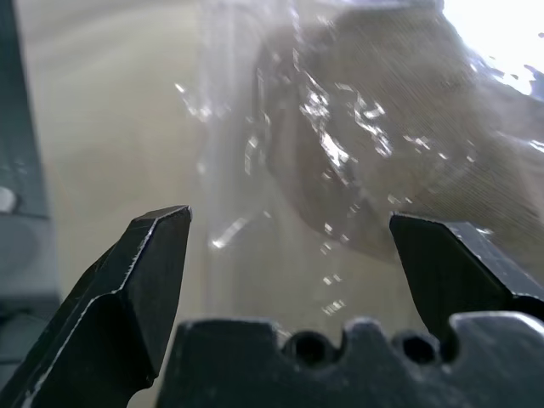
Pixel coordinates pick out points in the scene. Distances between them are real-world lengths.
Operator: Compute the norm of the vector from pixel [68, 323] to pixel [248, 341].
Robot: 3.0 cm
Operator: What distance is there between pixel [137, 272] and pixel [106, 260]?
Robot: 0.8 cm
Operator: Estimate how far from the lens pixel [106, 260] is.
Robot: 6.6 cm
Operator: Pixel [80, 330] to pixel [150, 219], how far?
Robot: 3.0 cm
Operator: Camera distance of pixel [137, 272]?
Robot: 6.3 cm
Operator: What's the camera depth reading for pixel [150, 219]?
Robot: 7.8 cm
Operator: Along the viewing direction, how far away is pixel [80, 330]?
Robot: 5.4 cm
